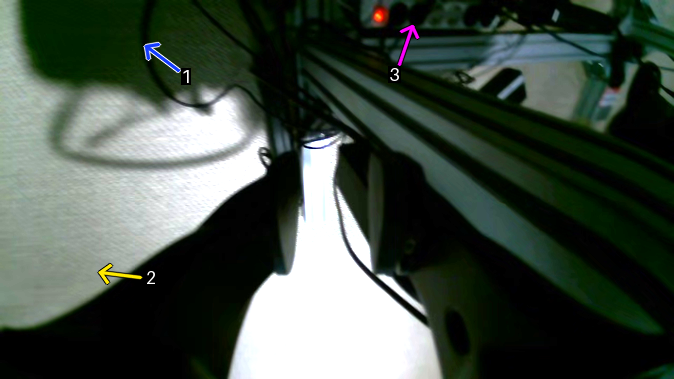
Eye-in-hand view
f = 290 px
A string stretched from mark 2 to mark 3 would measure 937 mm.
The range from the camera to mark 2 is 711 mm.
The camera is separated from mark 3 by 585 mm.
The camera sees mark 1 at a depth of 512 mm.
